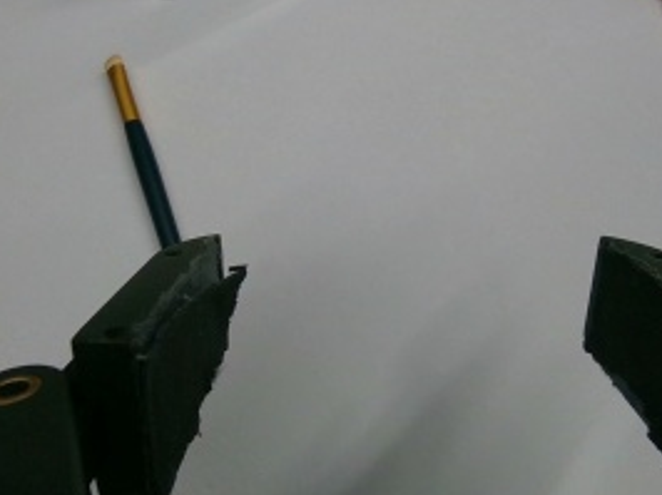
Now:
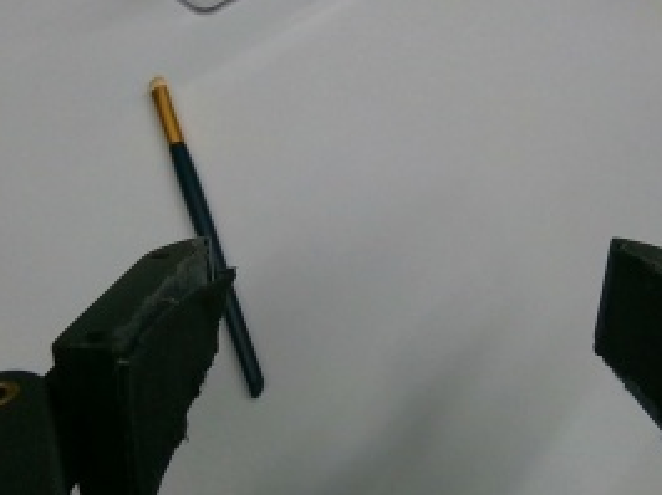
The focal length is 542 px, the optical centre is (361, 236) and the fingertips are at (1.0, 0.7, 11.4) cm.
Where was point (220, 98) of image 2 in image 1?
[181, 79]
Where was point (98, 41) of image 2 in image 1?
[54, 22]
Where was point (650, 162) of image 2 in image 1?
[629, 149]
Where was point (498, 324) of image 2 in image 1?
[493, 325]
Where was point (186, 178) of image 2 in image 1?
[142, 157]
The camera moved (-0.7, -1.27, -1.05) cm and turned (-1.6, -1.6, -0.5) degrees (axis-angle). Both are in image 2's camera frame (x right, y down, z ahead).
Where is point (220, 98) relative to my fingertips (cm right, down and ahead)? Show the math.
Same point in image 1: (181, 79)
Lens distortion: small
Without the rotation = (181, 79) rotated by (1.6, 1.6, 0.5) degrees = (198, 62)
Parallax in y = 62 - 98 = -36 px
Pixels from centre = 62 - 236 = -174 px
Depth = (focal length * move down - pixels from centre * move ahead) / parallax = (542 * (-1.27) - (-174) * (-1.05)) / (-36) = (-688.34 - 182.7) / (-36) = -871.04 / (-36) = 24.2 cm
Right of the camera = (x - centre x) * depth / focal length = (220 - 361) * 24.2 / 542 = -6.3 cm
Down from the camera = (y - centre y) * depth / focal length = (98 - 236) * 24.2 / 542 = -6.2 cm
From the fingertips = (right, down, depth) - fingertips = (-6.3, -6.2, 24.2) - (1.0, 0.7, 11.4) = (-7.3, -6.9, 12.8) cm
If I closed now, would that point be between the fingertips? no
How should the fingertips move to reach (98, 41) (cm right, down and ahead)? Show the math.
Same point in image 1: (54, 22)
Lens distortion: small
Without the rotation = (54, 22) rotated by (1.6, 1.6, 0.5) degrees = (72, 5)
Parallax in y = 5 - 41 = -36 px
Pixels from centre = 5 - 236 = -231 px
Depth = (focal length * move down - pixels from centre * move ahead) / parallax = (542 * (-1.27) - (-231) * (-1.05)) / (-36) = (-688.34 - 242.55) / (-36) = -930.89 / (-36) = 25.9 cm
Right of the camera: about -12.7 cm
Down from the camera: about -9.5 cm
From the fingertips = (right, down, depth) - fingertips = (-12.7, -9.5, 25.9) - (1.0, 0.7, 11.4) = (-13.7, -10.2, 14.5) cm
If I closed now, would that point be between the fingertips? no
